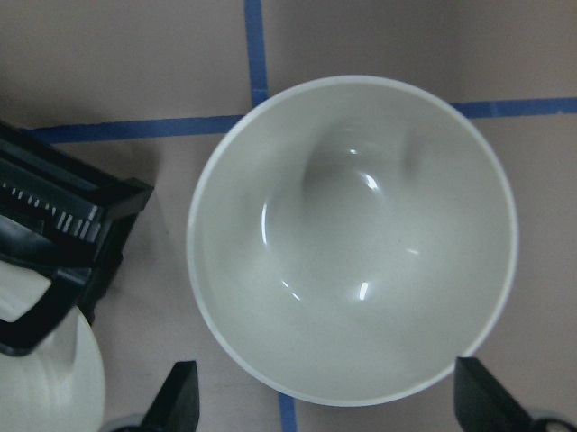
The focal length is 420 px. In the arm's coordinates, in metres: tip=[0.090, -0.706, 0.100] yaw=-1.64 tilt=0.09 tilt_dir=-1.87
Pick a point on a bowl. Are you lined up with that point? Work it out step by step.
Bowl: at (352, 236)
Spot straight below the gripper: (299, 291)
Offset right in the picture ≈ 0.035 m
Offset up in the picture ≈ 0.031 m
Picture right, in the arm's axes = (cos(yaw), sin(yaw)) = (cos(-1.64), sin(-1.64)) = (-0.069, -0.998)
Picture up, in the arm's axes = (-sin(yaw), cos(yaw)) = (0.998, -0.069)
Move = offset right × picture right + offset up × picture up = 0.035 × (-0.069, -0.998) + 0.031 × (0.998, -0.069) = (0.029, -0.037) m
New position = tip + move = (0.090, -0.706) + (0.029, -0.037) = (0.119, -0.743) m
Distance to move = √(0.029² + (-0.037)²) = 0.047 m
Lined up (within 0.02 m)? 0.047 ≥ 0.02, so no
